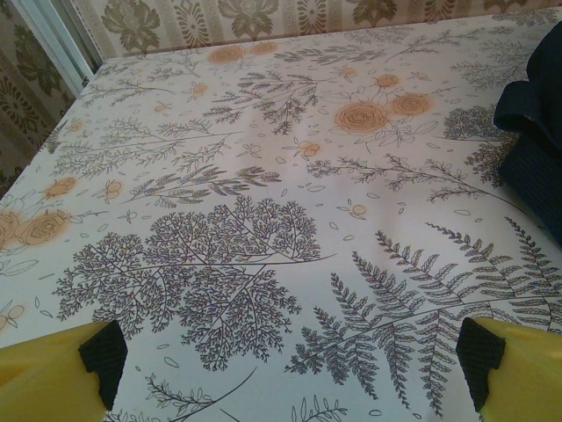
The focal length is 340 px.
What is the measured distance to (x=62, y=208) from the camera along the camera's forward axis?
24.2 cm

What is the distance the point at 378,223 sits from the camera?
0.200 meters

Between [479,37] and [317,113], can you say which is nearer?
[317,113]

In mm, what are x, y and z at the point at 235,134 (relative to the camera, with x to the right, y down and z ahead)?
(-38, -61, 272)

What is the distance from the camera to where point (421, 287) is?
0.564ft

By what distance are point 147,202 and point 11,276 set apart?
0.091 meters

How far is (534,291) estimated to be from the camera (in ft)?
0.535

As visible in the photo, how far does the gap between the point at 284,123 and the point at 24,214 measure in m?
0.203

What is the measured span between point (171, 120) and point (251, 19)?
7.26 inches

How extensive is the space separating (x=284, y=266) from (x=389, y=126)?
5.45 inches

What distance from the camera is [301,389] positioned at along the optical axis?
0.149m

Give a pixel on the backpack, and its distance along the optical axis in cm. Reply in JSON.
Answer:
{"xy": [536, 149], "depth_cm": 18.4}

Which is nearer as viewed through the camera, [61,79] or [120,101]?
[120,101]

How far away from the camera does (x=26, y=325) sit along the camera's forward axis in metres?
0.186

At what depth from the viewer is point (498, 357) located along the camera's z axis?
77 mm

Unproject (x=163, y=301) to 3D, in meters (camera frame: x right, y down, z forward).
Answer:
(-0.065, 0.049, 0.185)

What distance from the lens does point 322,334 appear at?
0.163 metres

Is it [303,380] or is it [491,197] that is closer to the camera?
[303,380]
